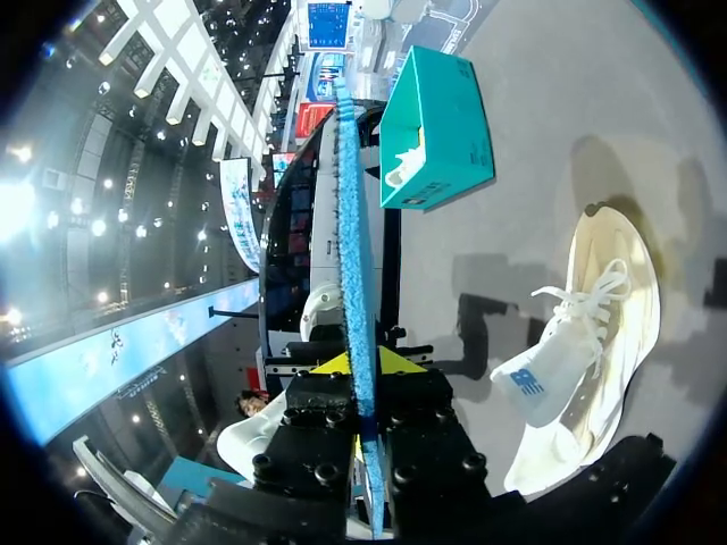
Prompt: Find the real distance, not the image one, between the point at (401,177) and the point at (257,140).
Response: about 794 cm

Prompt: Give an estimate of the distance between the point at (222,235) and the point at (285,245).
Response: about 492 cm

Prompt: Which one is less deep in the scene, the point at (368,436) or the point at (222,235)?
Response: the point at (368,436)

